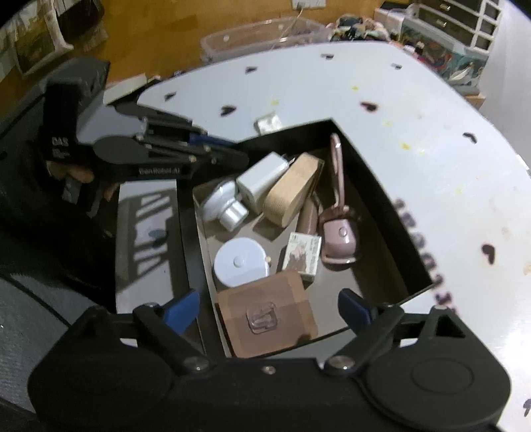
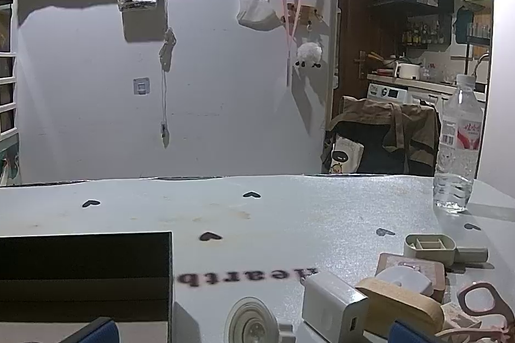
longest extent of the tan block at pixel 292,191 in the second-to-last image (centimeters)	9
